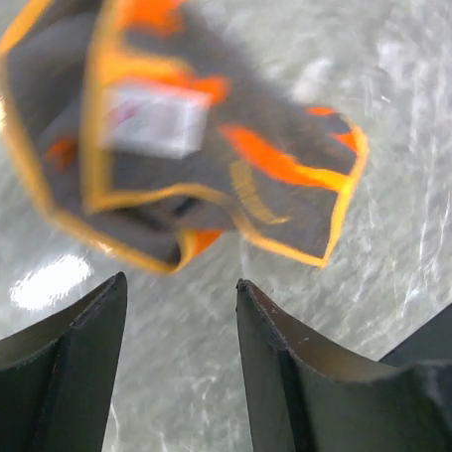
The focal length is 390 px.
How long is the white barcode label from one end to the other, in centimetres?
5.1 cm

Looking at the white barcode label, how wide is it, in centimetres?
3.5 cm

How far is the white barcode label from me, looking through this camera, in centimetres?
20.2 cm

